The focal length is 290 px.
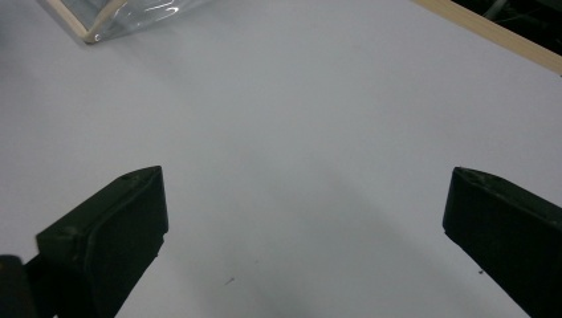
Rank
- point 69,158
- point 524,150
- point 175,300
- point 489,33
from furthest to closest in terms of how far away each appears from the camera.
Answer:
point 489,33
point 524,150
point 69,158
point 175,300

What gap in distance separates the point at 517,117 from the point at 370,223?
7.49 inches

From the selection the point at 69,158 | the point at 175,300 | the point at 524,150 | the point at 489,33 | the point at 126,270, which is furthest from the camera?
the point at 489,33

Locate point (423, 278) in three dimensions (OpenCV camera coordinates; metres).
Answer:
(0.091, 0.076, 0.182)

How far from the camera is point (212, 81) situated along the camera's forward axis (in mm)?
259

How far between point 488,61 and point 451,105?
0.304 feet

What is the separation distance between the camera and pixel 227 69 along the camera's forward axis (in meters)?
0.269

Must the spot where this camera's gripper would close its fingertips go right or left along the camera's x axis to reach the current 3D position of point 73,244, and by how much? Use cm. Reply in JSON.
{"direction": "left", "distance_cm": 4.7}

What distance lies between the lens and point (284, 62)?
11.01 inches

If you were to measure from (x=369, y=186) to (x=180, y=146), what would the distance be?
0.476 ft

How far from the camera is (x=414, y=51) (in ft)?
1.007

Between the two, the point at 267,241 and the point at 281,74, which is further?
the point at 281,74

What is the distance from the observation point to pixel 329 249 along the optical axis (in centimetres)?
18.7

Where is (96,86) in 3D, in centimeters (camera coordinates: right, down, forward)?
(-15.7, -6.1, 24.4)

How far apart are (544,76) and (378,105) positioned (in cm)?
19.6

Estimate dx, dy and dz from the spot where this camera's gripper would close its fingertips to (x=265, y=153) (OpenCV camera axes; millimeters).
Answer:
(-20, -11, 110)

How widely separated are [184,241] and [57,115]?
0.492 ft

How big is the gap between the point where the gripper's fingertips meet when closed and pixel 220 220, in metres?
0.099

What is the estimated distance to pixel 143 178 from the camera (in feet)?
0.255

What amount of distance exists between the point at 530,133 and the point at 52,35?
1.488ft

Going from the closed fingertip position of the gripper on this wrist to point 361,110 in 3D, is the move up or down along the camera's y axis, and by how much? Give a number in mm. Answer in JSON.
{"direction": "up", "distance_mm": 49}

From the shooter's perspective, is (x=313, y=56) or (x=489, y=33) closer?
(x=313, y=56)

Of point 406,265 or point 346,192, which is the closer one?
point 406,265

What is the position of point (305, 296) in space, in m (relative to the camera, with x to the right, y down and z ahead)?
(0.015, 0.082, 0.171)

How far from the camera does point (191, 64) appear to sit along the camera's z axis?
268 mm

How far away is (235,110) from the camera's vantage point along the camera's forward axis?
24.3 cm

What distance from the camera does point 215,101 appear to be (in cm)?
24.6
